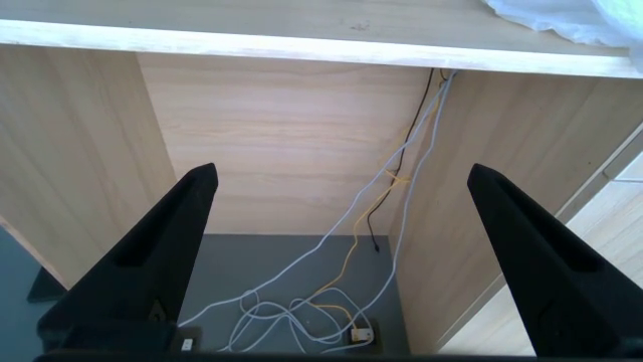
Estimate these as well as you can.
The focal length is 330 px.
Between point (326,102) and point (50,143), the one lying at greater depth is point (326,102).
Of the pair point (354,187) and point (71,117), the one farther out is point (354,187).
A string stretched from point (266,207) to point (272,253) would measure 17 cm.
